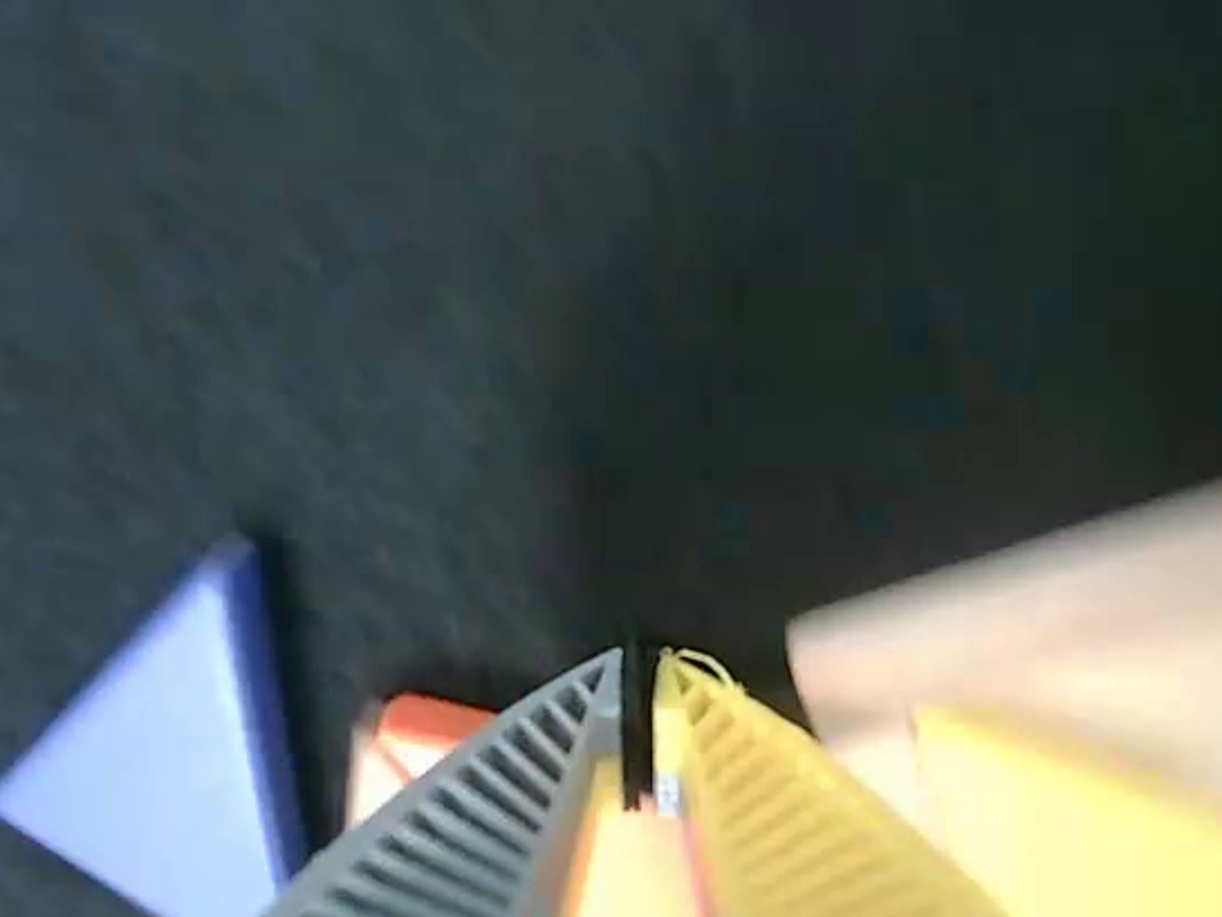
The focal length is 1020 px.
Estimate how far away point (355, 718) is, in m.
0.114
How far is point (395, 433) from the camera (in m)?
0.099
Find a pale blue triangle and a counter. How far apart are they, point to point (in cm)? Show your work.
Pale blue triangle: at (164, 752), depth: about 11.2 cm
Counter: at (671, 270), depth: about 9.2 cm
Offset across the image: about 7.3 cm
Depth offset = 11.2 - 9.2 = 2.0 cm
Total distance = sqrt(offset across the image^2 + depth offset^2) = sqrt(7.3^2 + 2.0^2) = 7.6 cm
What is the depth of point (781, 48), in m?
0.084
